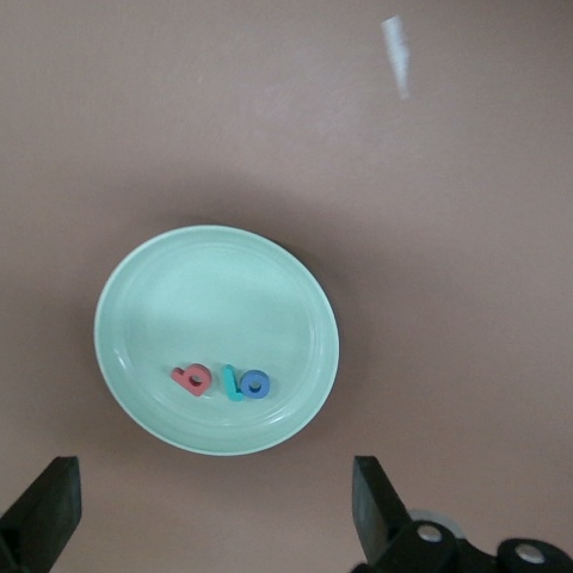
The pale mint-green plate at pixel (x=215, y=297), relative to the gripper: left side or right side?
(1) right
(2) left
2
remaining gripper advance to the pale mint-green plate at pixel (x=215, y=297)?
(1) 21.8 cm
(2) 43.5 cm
1
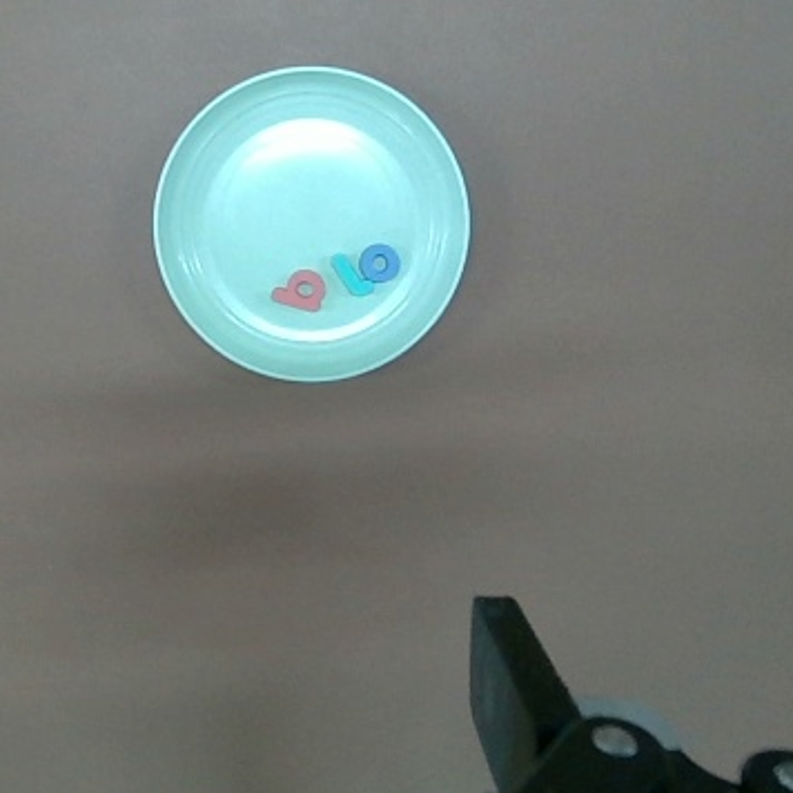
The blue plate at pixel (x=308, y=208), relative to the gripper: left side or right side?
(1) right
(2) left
1
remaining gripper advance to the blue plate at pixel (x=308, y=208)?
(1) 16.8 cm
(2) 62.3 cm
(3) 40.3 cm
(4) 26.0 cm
3
